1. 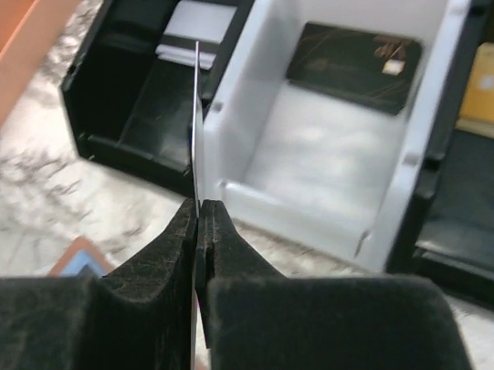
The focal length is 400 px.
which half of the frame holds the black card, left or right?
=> Right
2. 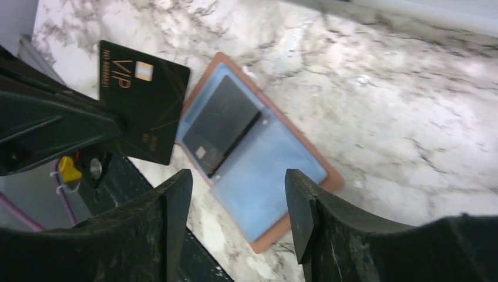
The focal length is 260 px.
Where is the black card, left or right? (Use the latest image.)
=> Left
